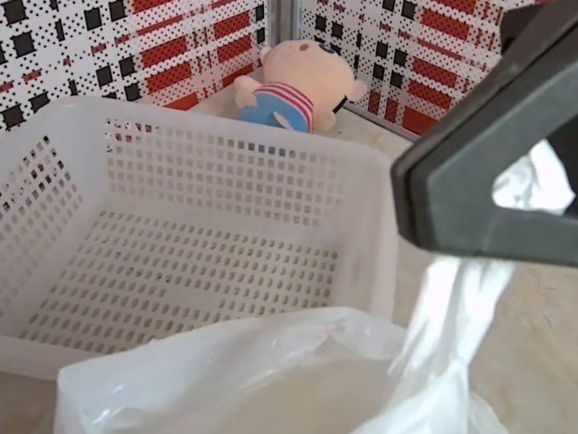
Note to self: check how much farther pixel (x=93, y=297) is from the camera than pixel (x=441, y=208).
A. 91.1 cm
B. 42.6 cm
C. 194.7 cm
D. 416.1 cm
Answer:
B
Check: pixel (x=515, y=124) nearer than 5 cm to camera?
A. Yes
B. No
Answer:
B
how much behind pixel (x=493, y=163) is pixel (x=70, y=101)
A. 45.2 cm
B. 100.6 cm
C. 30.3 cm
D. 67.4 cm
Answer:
A
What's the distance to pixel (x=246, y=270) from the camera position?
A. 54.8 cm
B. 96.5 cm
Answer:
A
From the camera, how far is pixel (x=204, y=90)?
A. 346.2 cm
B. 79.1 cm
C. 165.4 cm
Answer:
B
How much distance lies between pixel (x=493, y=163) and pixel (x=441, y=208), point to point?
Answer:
1.4 cm
